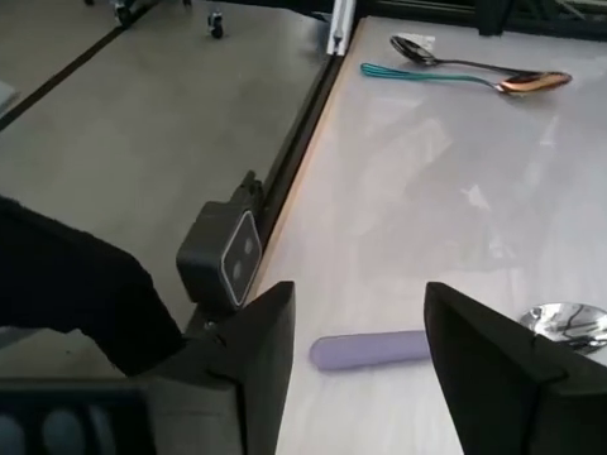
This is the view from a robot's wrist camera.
[request] If this photo were flipped top to bottom, which half would the dark black spoon located at (x=416, y=54) appear in, right or left?
[reply] right
[request] Which of the lilac handle located at (x=347, y=351) or the dark black spoon located at (x=416, y=54) survives longer if the picture is cropped upward from its bottom?
[reply] the dark black spoon
[request] Would a depth camera at this viewpoint give the lilac handle located at (x=347, y=351) a greater depth reading than the dark black spoon located at (x=416, y=54)?
[reply] no
[request] Moving straight at a fixed speed, which of the lilac handle located at (x=347, y=351) or the dark black spoon located at (x=416, y=54) would take the camera more seconds to touch?
[reply] the dark black spoon
[request] Starting a slow downward pan at the top of the picture, which would a viewer see before the other: the dark black spoon located at (x=416, y=54) or the lilac handle located at (x=347, y=351)?
[reply] the dark black spoon
